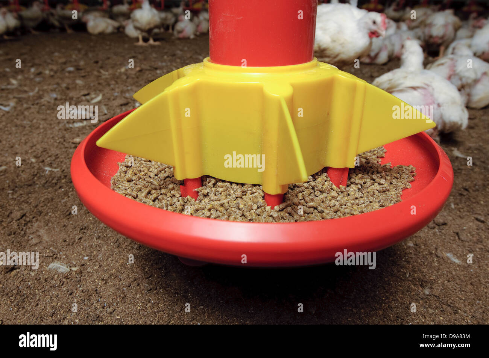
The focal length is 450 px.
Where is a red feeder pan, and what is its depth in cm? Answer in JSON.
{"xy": [264, 234], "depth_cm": 35.9}
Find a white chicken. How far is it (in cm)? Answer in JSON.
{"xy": [425, 91], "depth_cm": 91.6}
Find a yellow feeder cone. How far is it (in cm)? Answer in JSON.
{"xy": [260, 122], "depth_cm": 42.4}
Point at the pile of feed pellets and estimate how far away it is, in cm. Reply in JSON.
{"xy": [252, 203], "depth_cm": 45.1}
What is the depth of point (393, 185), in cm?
50.5
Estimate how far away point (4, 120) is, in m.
1.010
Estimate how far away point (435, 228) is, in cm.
72.0
